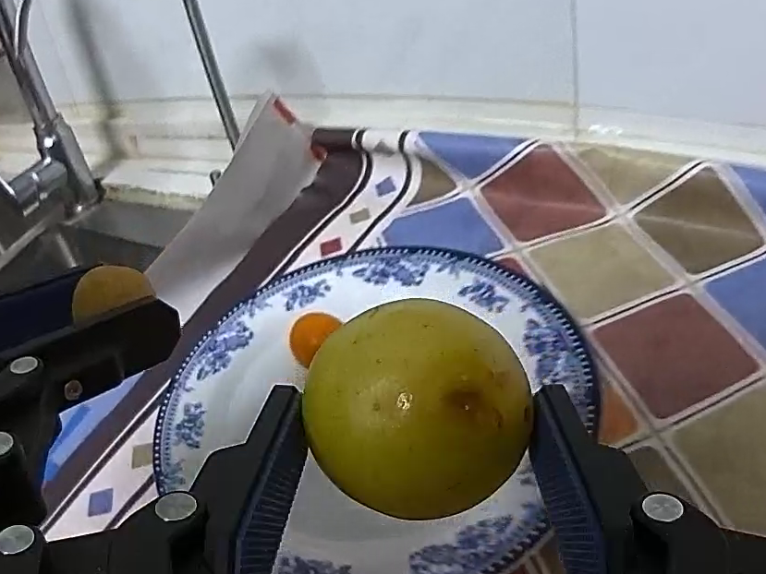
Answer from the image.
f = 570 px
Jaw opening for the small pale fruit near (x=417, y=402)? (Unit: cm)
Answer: 4 centimetres
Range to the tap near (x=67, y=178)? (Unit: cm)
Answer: 52 centimetres
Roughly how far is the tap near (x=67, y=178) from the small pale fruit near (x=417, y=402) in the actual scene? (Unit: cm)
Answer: 57 centimetres
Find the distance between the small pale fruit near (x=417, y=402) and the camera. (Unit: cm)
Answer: 10 centimetres
